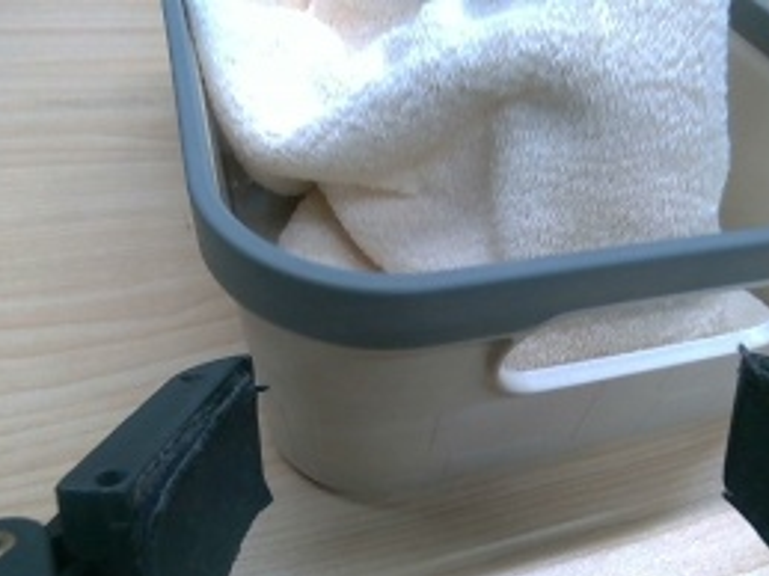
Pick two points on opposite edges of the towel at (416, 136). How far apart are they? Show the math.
Actual size: about 12.8 cm
Edges: (230, 136), (725, 136)
Size in pixels = 725 - 230 = 495 px
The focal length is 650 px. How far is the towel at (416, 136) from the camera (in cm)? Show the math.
Depth = focal length * actual size / size in pixels = 650 * 12.8 / 495 = 16.8 cm
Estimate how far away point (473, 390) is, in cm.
14.3
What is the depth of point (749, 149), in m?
0.228
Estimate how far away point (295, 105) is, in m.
0.180
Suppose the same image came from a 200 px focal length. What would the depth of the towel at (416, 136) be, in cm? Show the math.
Depth = focal length * actual size / size in pixels = 200 * 12.8 / 495 = 5.2 cm
